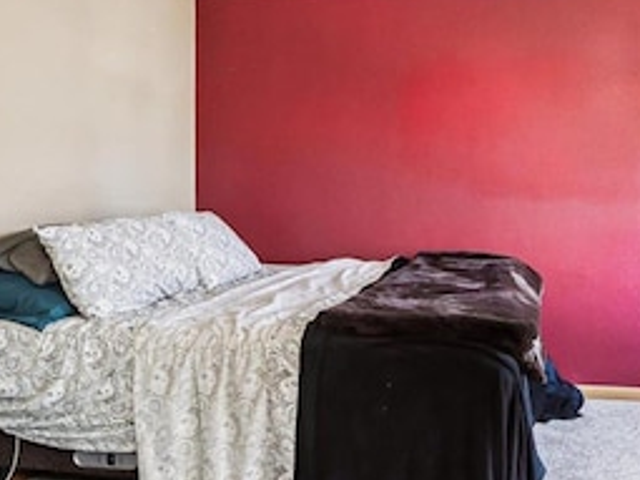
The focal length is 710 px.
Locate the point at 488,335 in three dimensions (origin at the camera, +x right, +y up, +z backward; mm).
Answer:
(522, -287, -2128)

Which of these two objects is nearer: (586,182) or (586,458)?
(586,458)

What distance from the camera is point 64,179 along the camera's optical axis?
3291 millimetres

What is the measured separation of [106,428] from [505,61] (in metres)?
2.71

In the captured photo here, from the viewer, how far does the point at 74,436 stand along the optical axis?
99.9 inches

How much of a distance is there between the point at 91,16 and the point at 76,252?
1.32 metres

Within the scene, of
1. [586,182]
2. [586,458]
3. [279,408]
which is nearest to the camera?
[279,408]

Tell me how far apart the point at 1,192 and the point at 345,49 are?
2028 mm

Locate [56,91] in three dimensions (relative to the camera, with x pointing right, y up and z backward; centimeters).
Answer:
(-111, 65, -323)

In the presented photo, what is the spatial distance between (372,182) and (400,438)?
2.17 meters

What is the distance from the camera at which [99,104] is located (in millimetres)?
3515

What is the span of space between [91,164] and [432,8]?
78.3 inches

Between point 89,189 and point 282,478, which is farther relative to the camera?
point 89,189

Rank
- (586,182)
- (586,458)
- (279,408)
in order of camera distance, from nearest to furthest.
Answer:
(279,408) < (586,458) < (586,182)

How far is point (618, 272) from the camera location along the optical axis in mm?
3724

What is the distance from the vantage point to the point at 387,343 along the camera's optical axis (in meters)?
2.20

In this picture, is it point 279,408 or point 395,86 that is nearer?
point 279,408

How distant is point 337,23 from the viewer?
4119mm

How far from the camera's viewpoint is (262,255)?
173 inches

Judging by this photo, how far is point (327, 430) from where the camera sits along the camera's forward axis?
2245mm

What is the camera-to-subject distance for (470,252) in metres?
3.66

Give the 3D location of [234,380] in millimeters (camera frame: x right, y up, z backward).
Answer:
(-254, -444, -2355)

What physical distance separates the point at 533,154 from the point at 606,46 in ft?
2.29
